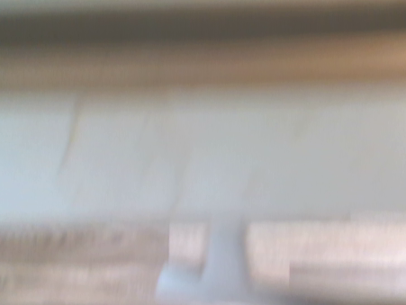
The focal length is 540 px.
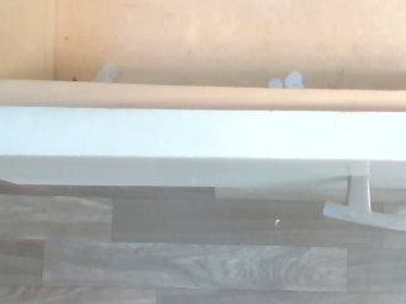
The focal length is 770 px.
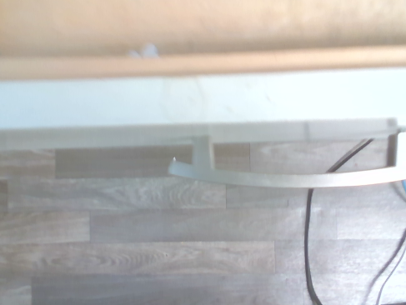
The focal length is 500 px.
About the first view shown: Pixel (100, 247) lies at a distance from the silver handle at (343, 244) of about 40 centimetres.
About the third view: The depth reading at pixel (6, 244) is 102 centimetres.
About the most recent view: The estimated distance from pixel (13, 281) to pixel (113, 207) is 25 centimetres.
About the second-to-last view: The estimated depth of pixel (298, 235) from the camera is 113 centimetres.
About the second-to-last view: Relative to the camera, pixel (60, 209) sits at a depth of 117 centimetres.
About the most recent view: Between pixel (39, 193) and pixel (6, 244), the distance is 12 centimetres.
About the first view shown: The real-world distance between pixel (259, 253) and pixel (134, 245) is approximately 21 centimetres.
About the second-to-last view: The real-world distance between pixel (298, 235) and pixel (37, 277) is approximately 39 centimetres.
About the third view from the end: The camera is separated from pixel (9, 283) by 96 centimetres.
